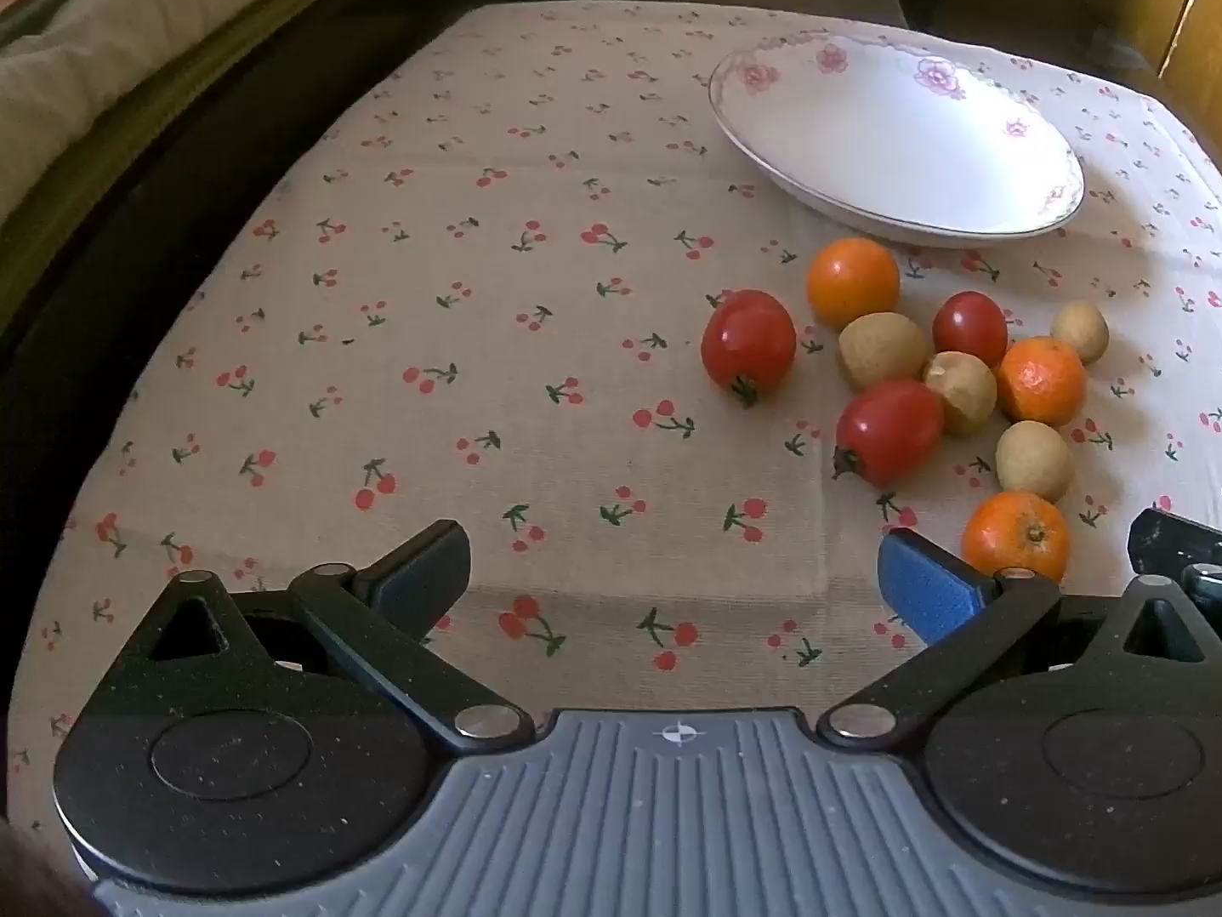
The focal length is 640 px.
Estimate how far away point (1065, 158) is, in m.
0.26
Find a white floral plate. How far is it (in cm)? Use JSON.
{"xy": [890, 139], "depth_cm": 30.4}
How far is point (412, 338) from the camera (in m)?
0.22
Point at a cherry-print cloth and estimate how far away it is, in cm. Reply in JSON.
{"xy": [460, 316], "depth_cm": 22.6}
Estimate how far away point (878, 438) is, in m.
0.18
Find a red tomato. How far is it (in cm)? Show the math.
Pixel: (748, 346)
Opposite edges: (718, 383), (780, 304)
Span in pixels = sqrt((780 - 718)^2 + (383 - 304)^2) = 100 px
Physical span: about 3.2 cm
Depth = focal length * physical span / span in pixels = 640 * 3.2 / 100 = 20.5 cm
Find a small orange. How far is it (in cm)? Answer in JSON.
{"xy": [852, 277], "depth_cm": 21.0}
